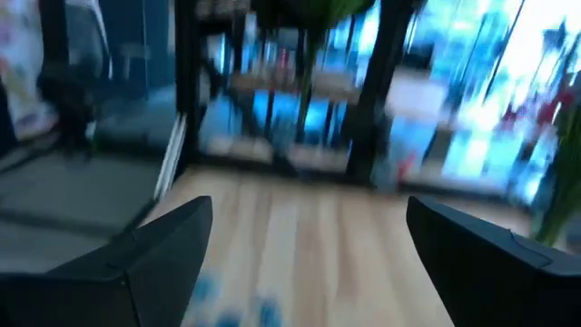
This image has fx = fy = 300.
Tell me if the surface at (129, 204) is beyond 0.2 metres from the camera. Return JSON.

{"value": true}

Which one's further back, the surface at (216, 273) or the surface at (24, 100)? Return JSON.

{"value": "surface at (24, 100)"}

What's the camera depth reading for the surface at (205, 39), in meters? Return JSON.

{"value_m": 0.512}

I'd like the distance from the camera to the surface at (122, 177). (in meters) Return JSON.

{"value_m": 0.556}

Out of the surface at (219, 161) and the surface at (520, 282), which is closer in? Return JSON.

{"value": "surface at (520, 282)"}

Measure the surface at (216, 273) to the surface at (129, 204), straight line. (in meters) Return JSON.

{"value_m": 0.213}

